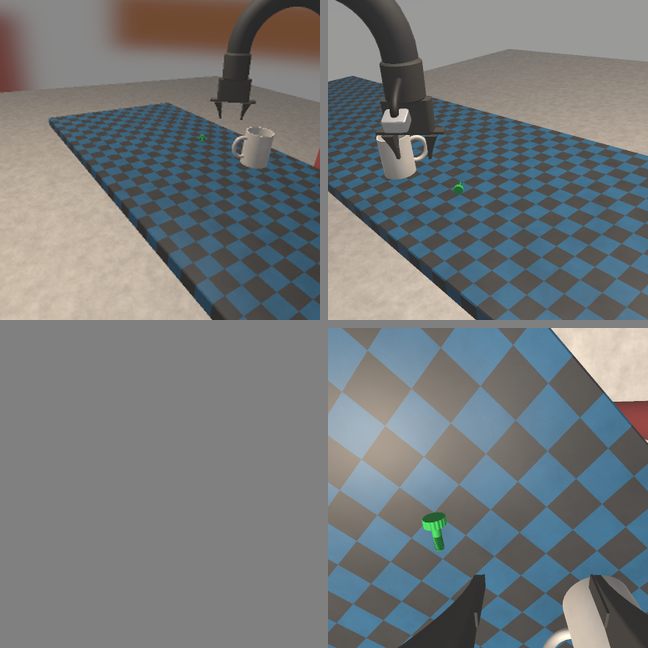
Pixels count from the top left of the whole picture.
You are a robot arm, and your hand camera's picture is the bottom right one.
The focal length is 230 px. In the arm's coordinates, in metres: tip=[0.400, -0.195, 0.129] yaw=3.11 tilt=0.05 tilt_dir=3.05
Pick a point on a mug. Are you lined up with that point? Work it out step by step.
Mug: at (585, 620)
Spot straight below the gripper: (524, 513)
Gap right in the image ~ 0.051 m
Gap up in the image ~ -0.084 m
Image right, in the arm's axes = (cos(yaw), sin(yaw)) = (cos(3.11), sin(3.11)) = (-1.000, 0.032)
Image up, in the arm's axes = (-sin(yaw), cos(yaw)) = (-0.032, -1.000)
Move = gap right * image right + gap up * image up = 0.051 * (-1.000, 0.032) + (-0.084) * (-0.032, -1.000) = (-0.048, 0.086) m
New position = tip + move = (0.400, -0.195) + (-0.048, 0.086) = (0.352, -0.109) m
Distance to move = sqrt((-0.048)**2 + 0.086**2) = 0.098 m
Lined up (within 0.02 m)? 0.098 >= 0.02, so no
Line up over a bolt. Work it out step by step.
Bolt: at (435, 525)
Spot straight below the gripper: (524, 513)
Gap right in the image ~ -0.074 m
Gap up in the image ~ 0.001 m
Image right, in the arm's axes = (cos(yaw), sin(yaw)) = (cos(3.11), sin(3.11)) = (-1.000, 0.032)
Image up, in the arm's axes = (-sin(yaw), cos(yaw)) = (-0.032, -1.000)
Move = gap right * image right + gap up * image up = -0.074 * (-1.000, 0.032) + 0.001 * (-0.032, -1.000) = (0.074, -0.003) m
New position = tip + move = (0.400, -0.195) + (0.074, -0.003) = (0.474, -0.198) m
Distance to move = sqrt(0.074**2 + (-0.003)**2) = 0.074 m
Already lined up (within 0.02 m)? 0.074 >= 0.02, so no
